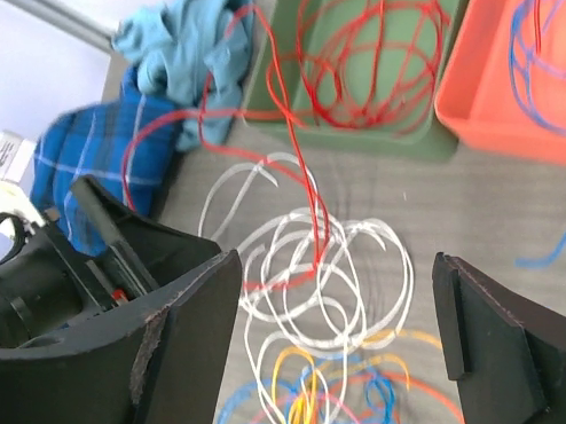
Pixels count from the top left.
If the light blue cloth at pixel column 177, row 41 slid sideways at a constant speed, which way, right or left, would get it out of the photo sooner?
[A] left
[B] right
[A]
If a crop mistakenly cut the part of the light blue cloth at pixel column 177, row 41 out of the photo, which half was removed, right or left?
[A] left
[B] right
[A]
